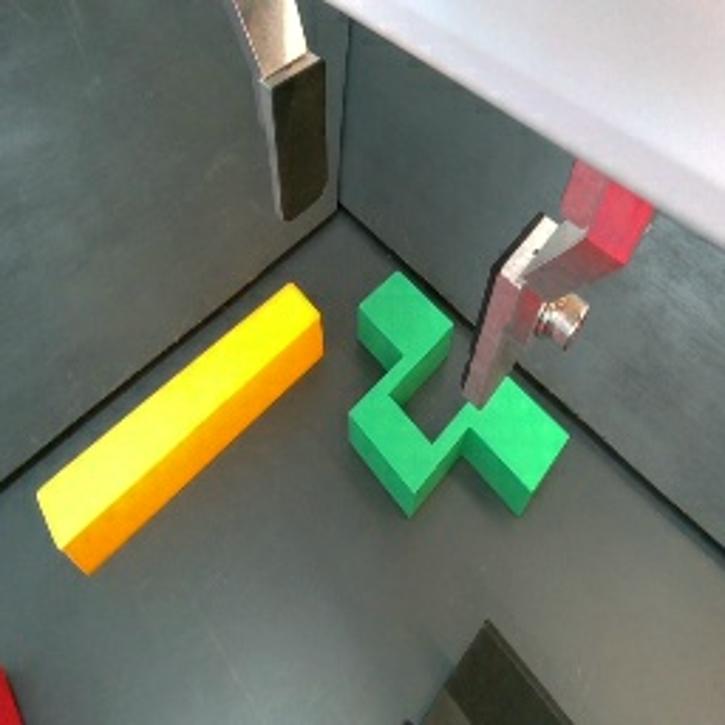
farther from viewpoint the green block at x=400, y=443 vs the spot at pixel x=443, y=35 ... The green block at x=400, y=443.
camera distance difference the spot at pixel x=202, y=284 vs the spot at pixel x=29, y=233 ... 6.3 centimeters.
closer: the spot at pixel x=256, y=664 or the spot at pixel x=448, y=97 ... The spot at pixel x=256, y=664.
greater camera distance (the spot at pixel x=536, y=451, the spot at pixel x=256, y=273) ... The spot at pixel x=256, y=273.
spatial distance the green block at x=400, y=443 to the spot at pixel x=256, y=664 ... 13.2 centimeters.
